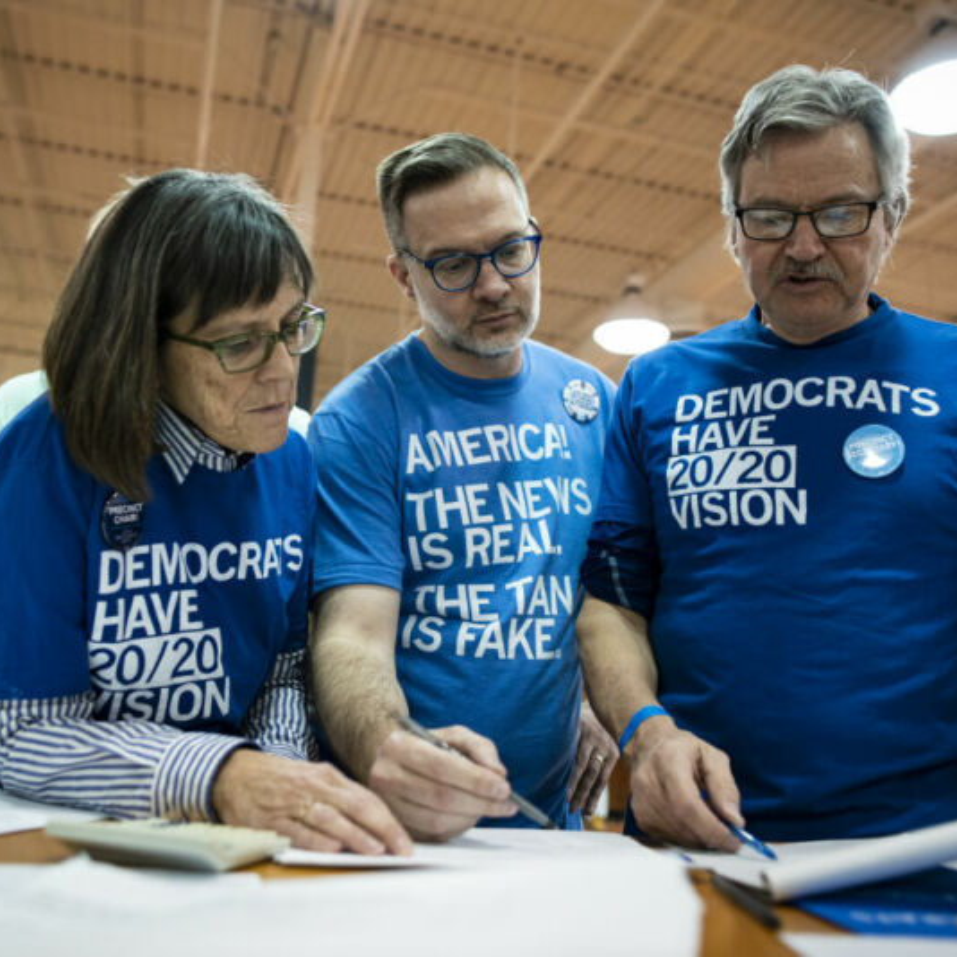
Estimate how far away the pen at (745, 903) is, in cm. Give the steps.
Edges: (707, 871), (780, 924)
True size across the view ≈ 6.9 cm
Size in pixels = √((780 - 707)² + (924 - 871)²) = 90 px
Focal length ≈ 890 px
Depth = focal length × true size / size in pixels = 890 × 6.9 / 90 = 68.2 cm
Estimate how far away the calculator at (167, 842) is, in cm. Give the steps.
Edges: (44, 831), (288, 848)
True size across the view ≈ 20.0 cm
Size in pixels = √((288 - 44)² + (848 - 831)²) = 245 px
Depth = focal length × true size / size in pixels = 890 × 20.0 / 245 = 72.7 cm
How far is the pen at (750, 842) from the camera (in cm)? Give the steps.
Edges: (724, 824), (776, 859)
True size across the view ≈ 6.9 cm
Size in pixels = √((776 - 724)² + (859 - 824)²) = 63 px
Depth = focal length × true size / size in pixels = 890 × 6.9 / 63 = 97.5 cm
